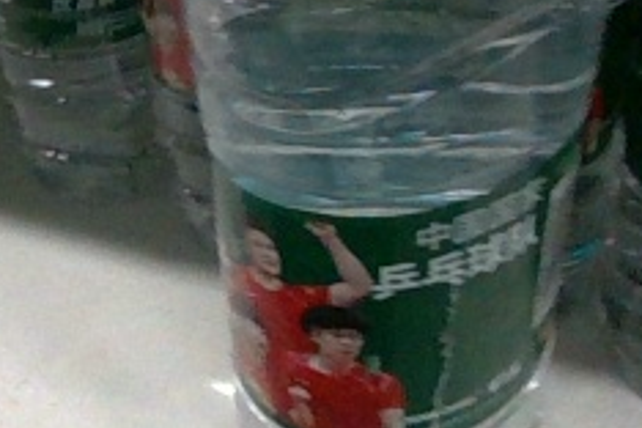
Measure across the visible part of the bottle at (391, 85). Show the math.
Physical span ≈ 5.8 cm
Edges: (198, 85), (591, 85)
Span in the image = 591 − 198 = 393 px
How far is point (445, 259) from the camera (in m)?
0.164
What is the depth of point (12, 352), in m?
0.308
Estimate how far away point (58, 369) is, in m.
0.301
